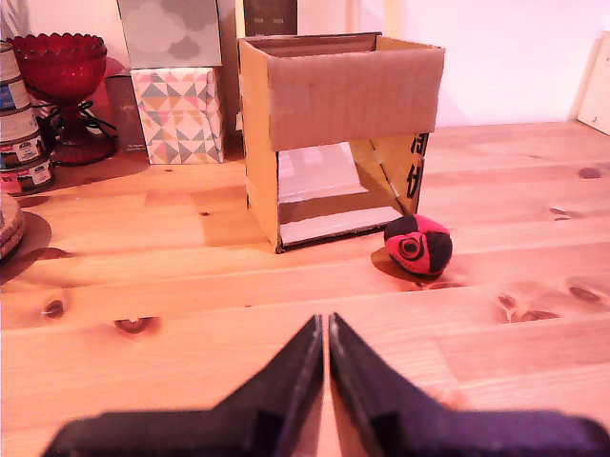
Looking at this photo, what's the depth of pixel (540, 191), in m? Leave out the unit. 0.493
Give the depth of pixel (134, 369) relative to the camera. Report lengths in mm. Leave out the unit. 294
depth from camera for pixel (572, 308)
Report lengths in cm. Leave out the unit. 33.2
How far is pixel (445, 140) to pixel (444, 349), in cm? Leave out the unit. 42.5
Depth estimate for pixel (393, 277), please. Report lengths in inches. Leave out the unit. 14.5
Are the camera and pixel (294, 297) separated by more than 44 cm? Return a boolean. false
